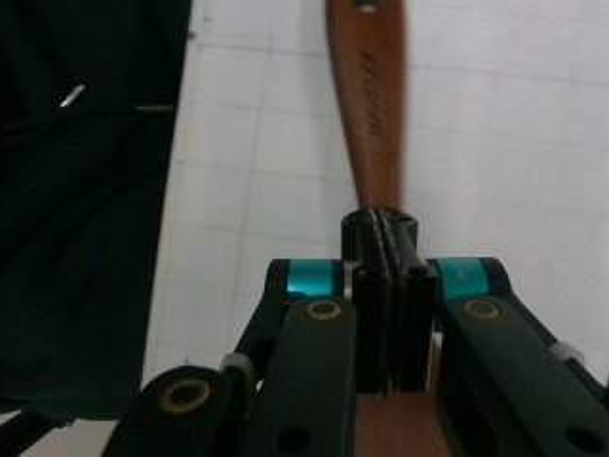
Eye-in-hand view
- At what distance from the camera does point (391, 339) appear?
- Roughly 2.8 in
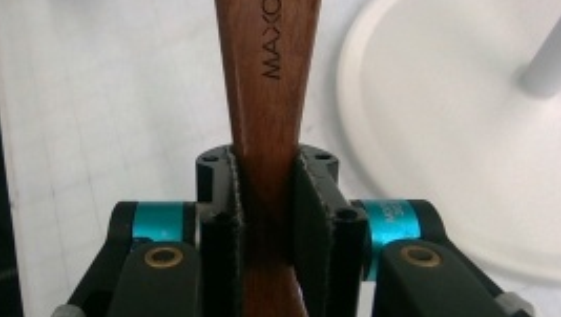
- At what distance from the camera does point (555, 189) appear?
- Roughly 8.9 in
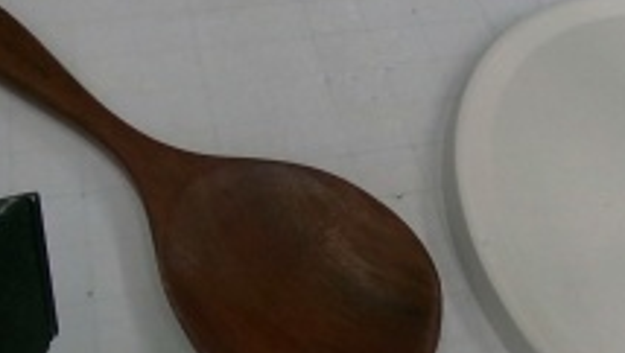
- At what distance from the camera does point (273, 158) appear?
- Roughly 8.9 in
